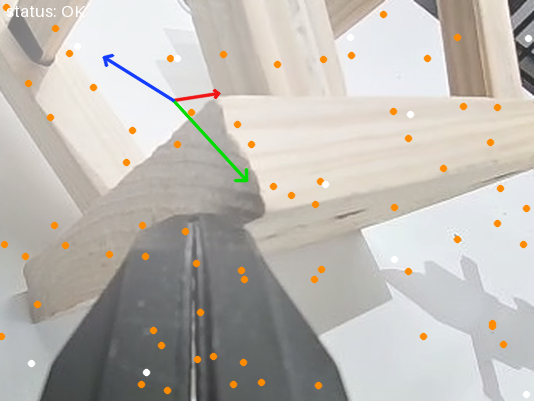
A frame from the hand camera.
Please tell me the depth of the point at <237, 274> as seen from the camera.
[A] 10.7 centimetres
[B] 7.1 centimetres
[B]
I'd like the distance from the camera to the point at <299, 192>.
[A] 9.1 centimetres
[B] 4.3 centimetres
[A]
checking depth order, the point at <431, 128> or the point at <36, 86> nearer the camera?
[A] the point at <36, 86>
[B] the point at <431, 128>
[B]
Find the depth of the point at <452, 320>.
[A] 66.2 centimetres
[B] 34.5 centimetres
[B]
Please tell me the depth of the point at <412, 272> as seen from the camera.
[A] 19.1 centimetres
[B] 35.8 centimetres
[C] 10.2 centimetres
[B]
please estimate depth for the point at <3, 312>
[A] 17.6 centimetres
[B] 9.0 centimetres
[A]
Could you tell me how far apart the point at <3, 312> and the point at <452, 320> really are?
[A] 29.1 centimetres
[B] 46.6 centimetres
[A]
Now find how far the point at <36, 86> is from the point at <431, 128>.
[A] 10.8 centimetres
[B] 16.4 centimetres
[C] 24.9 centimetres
[B]
